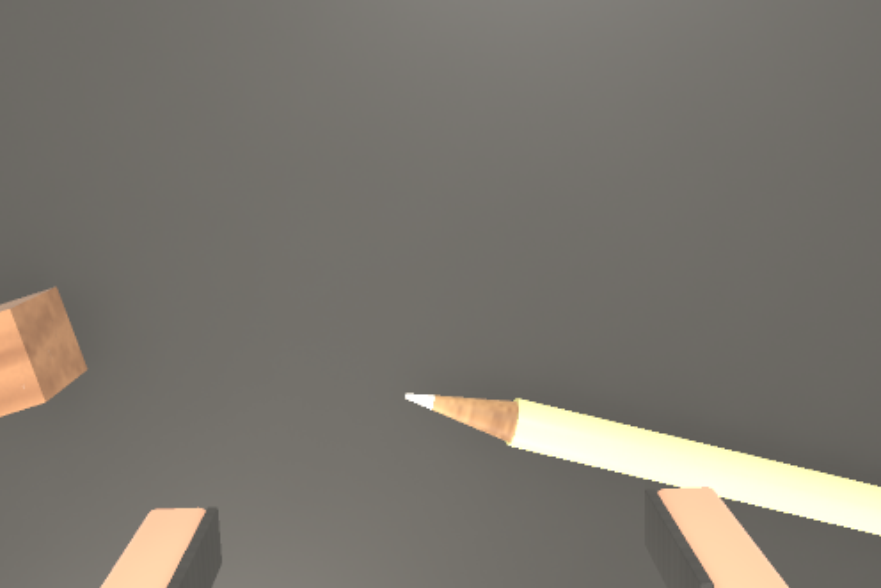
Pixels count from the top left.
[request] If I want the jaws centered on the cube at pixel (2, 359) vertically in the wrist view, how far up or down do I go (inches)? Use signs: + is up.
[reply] +1.0
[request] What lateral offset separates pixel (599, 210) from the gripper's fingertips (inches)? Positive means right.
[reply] +1.3
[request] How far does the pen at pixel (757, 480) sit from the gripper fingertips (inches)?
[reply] 2.5
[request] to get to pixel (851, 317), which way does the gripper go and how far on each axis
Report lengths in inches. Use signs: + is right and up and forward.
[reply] (+3.2, +1.0, +1.1)
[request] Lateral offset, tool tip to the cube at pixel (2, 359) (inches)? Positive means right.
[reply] -2.8
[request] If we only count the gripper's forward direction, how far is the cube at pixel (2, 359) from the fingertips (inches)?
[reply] 0.3
